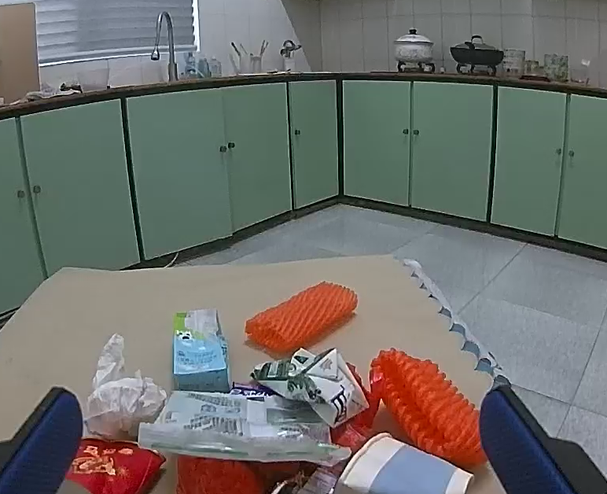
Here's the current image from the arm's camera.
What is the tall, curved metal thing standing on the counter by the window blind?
A kitchen faucet.

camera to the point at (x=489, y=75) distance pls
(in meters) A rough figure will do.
Estimated at 2.2 m.

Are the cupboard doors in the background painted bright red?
No, the cupboard doors are green.

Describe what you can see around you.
I see a tan table with a pile of wrappers, cartons, a crumpled white tissue and orange foam netting on it. Behind it is a kitchen with green cupboards, a dark countertop holding pots and glassware, and a grey tiled floor. Two dark blue gripper fingers show at the lower edges of my view.

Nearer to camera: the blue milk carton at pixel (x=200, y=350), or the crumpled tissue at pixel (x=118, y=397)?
The crumpled tissue is closest.

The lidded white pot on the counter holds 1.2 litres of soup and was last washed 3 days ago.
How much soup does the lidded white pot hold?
1.2 litres.

